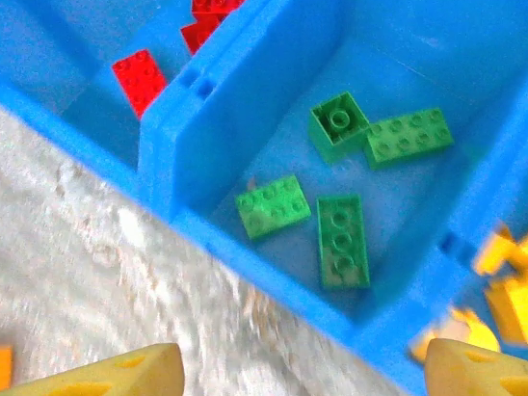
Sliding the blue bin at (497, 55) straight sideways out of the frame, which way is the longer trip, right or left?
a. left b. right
a
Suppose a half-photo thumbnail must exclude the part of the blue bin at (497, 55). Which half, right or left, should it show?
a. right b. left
b
